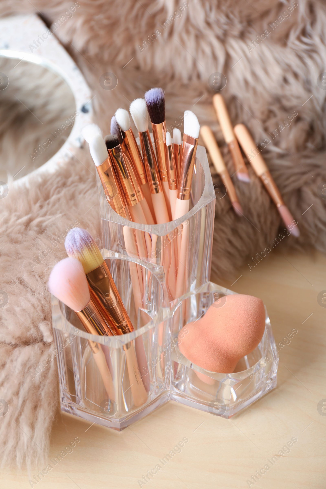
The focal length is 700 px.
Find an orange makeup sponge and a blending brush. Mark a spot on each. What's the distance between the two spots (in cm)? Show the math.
Orange makeup sponge: at (224, 333), depth ≈ 38.4 cm
Blending brush: at (107, 299), depth ≈ 37.0 cm
Difference across the image ≈ 6.6 cm
Depth difference = 38.4 − 37.0 = 1.4 cm
Total distance = √(difference across the image² + depth difference²) = √(6.6² + 1.4²) = 6.7 cm
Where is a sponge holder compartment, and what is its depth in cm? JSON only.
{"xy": [213, 383], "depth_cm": 39.6}
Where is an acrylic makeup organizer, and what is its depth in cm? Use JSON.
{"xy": [157, 328], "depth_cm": 37.5}
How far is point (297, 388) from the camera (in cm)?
41.1
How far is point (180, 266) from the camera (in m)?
0.411
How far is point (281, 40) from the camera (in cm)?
51.4
